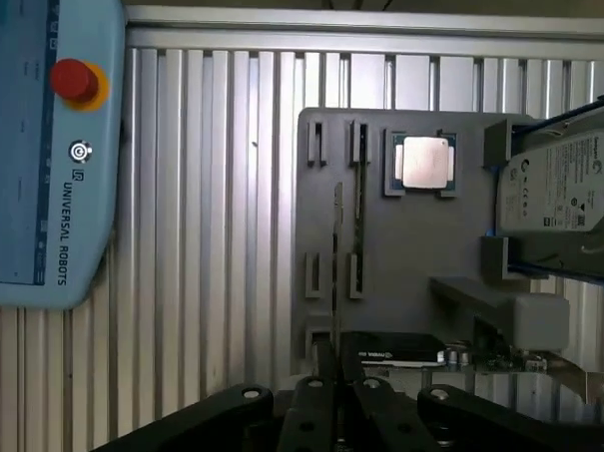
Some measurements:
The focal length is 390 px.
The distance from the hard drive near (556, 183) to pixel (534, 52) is 0.158 meters.
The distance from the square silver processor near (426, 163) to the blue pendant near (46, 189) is 0.301 meters.
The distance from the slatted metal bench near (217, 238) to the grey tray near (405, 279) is 0.168 meters.
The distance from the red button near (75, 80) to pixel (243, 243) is 0.175 meters.
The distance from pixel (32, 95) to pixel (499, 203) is 0.381 meters.
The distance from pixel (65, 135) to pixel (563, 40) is 0.432 meters.
